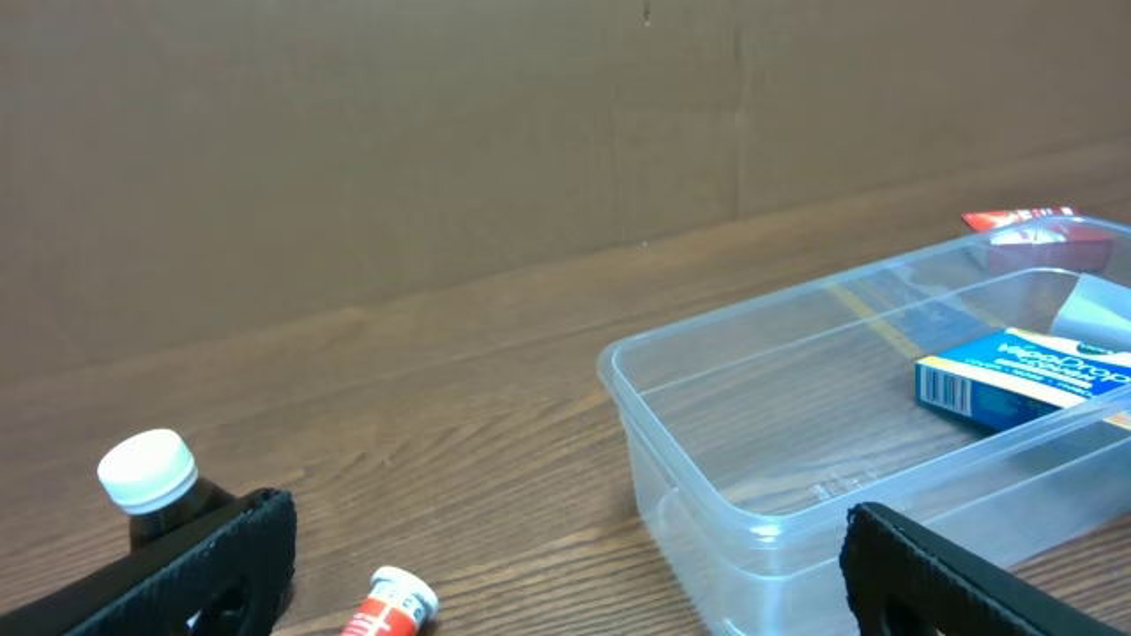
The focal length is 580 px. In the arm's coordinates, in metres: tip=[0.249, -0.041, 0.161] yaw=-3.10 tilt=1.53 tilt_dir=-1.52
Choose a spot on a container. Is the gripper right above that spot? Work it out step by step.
Container: at (780, 430)
Spot straight below the gripper: below the image
Gap right in the image ≈ 0.110 m
Gap up in the image ≈ 0.208 m
Image right, in the arm's axes = (cos(yaw), sin(yaw)) = (cos(-3.10), sin(-3.10)) = (-0.999, -0.042)
Image up, in the arm's axes = (-sin(yaw), cos(yaw)) = (0.042, -0.999)
Move = gap right · image right + gap up · image up = 0.110 · (-0.999, -0.042) + 0.208 · (0.042, -0.999) = (-0.101, -0.212) m
Target = tip + move = (0.249, -0.041) + (-0.101, -0.212) = (0.148, -0.253) m
Length of the move = √((-0.101)² + (-0.212)²) = 0.235 m
Lined up (within 0.02 m)? 0.235 ≥ 0.02, so no
